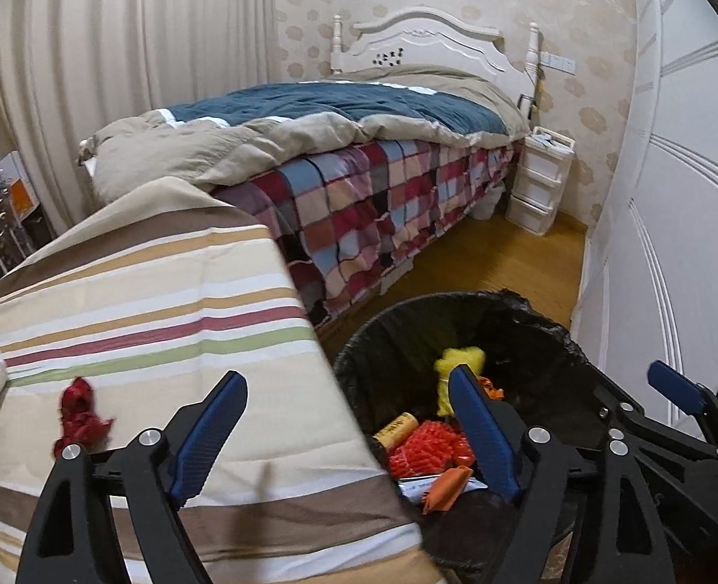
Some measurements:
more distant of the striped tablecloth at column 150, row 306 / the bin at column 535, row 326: The bin
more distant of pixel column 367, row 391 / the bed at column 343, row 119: The bed at column 343, row 119
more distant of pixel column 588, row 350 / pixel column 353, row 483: Pixel column 588, row 350
